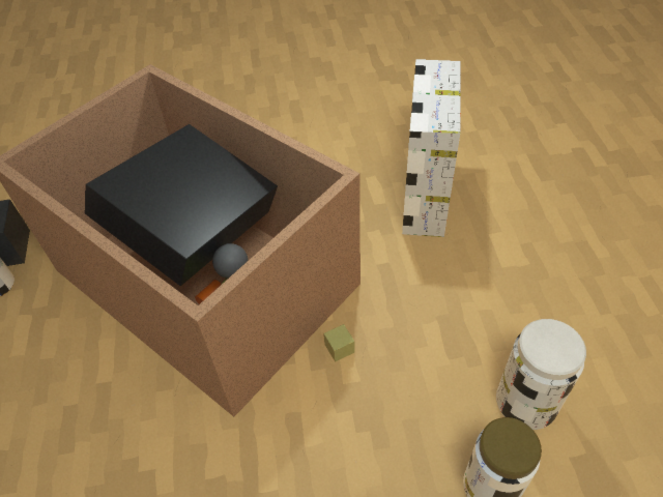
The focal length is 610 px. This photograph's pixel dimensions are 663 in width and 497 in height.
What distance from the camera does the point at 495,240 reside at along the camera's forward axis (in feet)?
3.047

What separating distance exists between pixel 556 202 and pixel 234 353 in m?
0.583

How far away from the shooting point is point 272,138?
767 mm

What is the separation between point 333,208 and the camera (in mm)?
707

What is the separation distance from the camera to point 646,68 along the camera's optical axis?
1.190 m

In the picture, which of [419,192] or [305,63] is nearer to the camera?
[419,192]

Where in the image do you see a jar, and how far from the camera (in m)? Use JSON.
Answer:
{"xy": [502, 460], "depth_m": 0.592}

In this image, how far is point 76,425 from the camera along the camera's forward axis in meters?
0.766

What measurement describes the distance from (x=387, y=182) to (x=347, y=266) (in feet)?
0.819

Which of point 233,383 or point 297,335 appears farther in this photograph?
point 297,335

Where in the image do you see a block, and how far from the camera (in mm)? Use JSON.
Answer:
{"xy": [339, 343], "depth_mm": 791}

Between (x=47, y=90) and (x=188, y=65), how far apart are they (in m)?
0.283

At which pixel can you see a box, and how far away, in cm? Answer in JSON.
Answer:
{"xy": [432, 146], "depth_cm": 80.2}

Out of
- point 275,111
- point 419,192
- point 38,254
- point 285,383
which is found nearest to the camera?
point 285,383

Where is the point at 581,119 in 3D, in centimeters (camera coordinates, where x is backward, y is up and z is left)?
(-110.1, 23.3, -45.1)

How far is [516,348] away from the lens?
0.671 meters

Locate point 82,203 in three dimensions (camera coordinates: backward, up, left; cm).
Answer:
(-88.6, 6.5, 36.1)

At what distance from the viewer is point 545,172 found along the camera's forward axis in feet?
3.342

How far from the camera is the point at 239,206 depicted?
2.465 feet

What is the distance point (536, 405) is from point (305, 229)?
0.325 m
